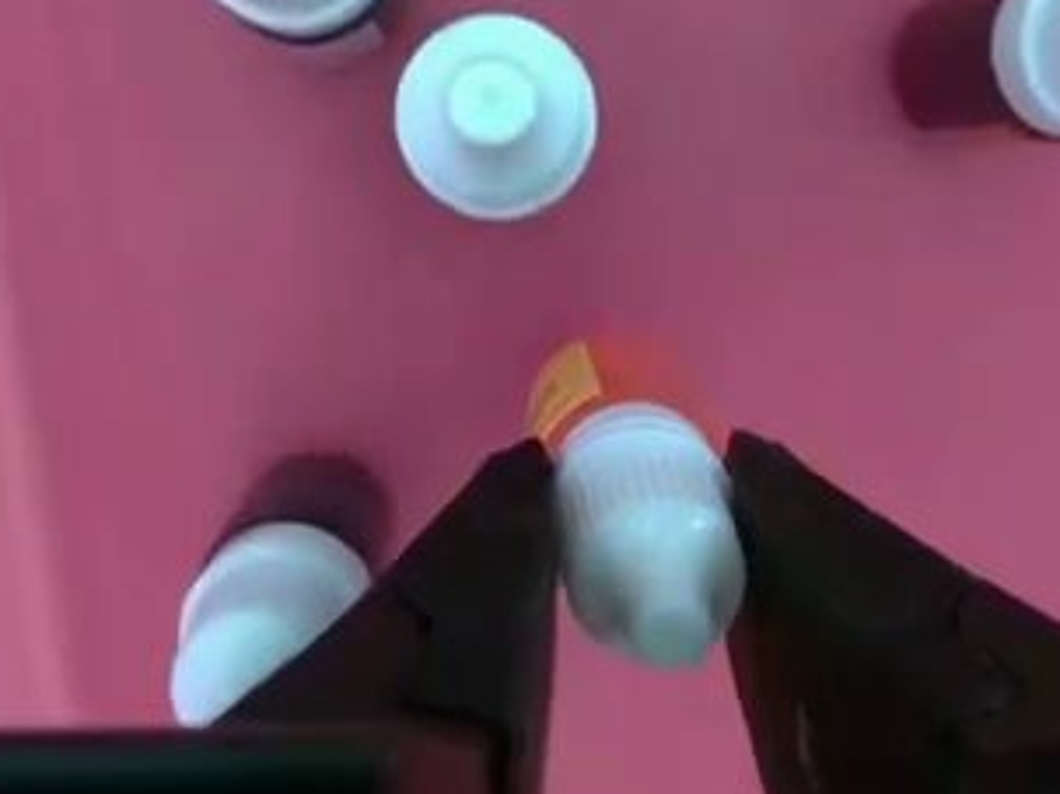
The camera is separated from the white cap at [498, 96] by 85 millimeters.
